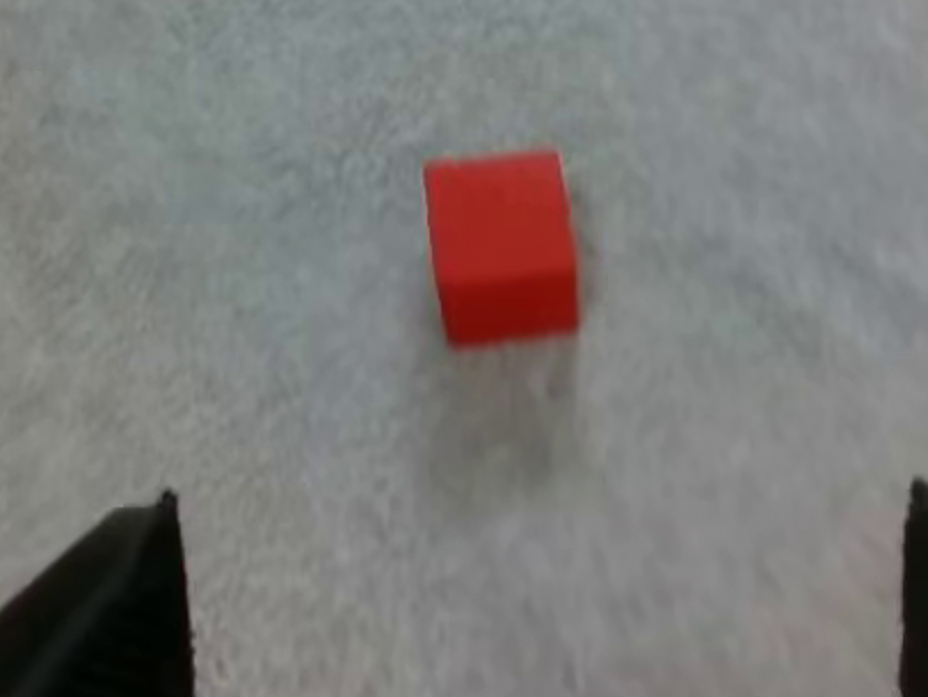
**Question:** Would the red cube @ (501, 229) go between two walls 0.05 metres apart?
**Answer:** yes

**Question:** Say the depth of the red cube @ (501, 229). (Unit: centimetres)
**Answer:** roughly 37.7 centimetres

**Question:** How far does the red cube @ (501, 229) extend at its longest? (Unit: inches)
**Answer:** roughly 2.1 inches

